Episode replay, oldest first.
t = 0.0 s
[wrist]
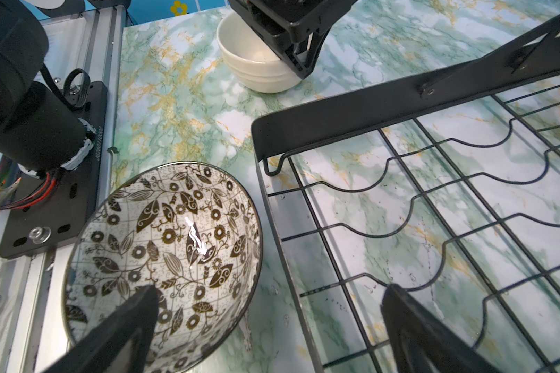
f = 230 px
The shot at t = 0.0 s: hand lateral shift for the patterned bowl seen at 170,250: Left by 0.077 metres
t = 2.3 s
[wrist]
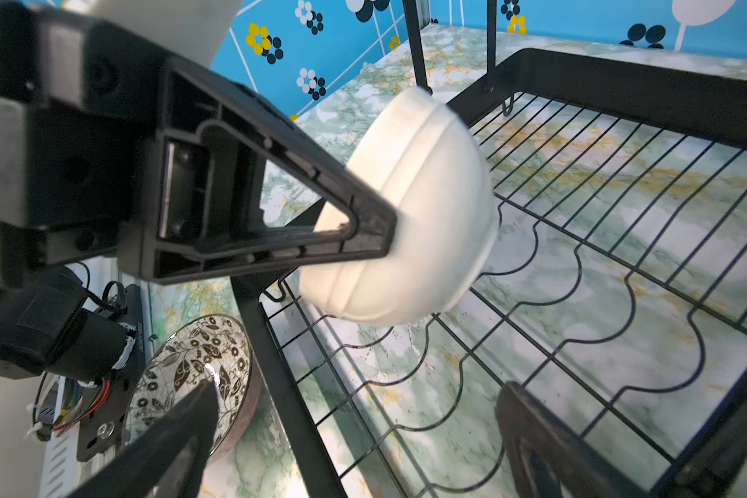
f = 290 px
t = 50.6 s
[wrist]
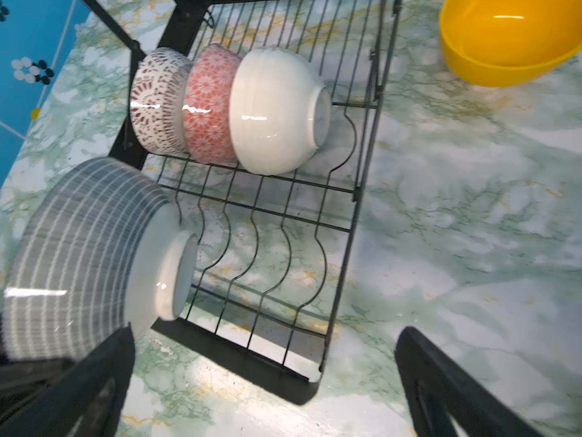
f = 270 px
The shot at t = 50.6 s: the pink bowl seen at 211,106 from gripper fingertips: 0.197 metres
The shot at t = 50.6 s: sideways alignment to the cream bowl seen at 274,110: Right by 0.012 metres
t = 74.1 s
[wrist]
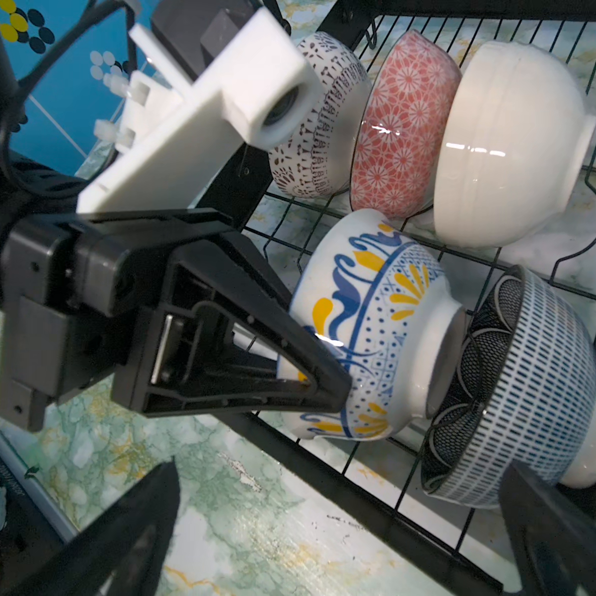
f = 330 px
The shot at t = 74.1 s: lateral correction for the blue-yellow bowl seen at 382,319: Right
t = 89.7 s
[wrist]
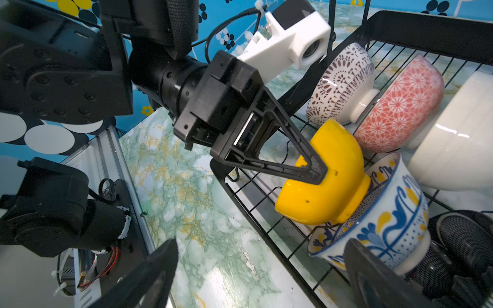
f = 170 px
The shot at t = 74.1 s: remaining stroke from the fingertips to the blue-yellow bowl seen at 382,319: 0.057 metres
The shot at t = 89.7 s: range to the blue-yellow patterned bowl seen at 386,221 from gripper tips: 0.088 metres
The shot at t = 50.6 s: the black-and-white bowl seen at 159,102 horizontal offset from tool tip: Left by 0.102 metres
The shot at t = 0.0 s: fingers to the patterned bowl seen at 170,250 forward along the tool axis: 0.077 metres
